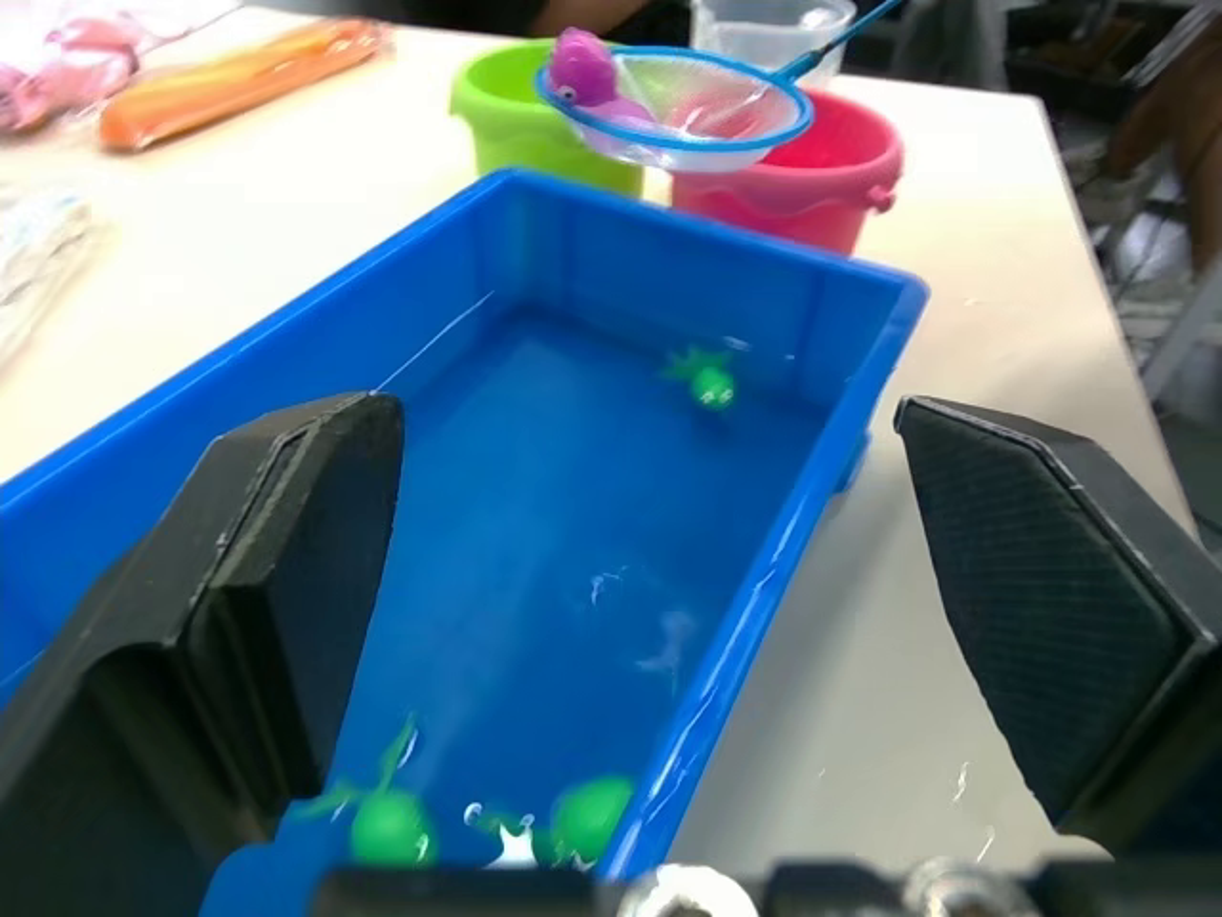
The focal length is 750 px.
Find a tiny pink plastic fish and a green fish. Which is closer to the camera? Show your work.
Tiny pink plastic fish: at (583, 65), depth ≈ 28.8 cm
Green fish: at (707, 377), depth ≈ 31.7 cm
Depths: 28.8 < 31.7
Answer: tiny pink plastic fish
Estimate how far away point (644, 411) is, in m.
0.314
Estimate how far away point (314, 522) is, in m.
0.065
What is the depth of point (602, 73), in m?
0.291
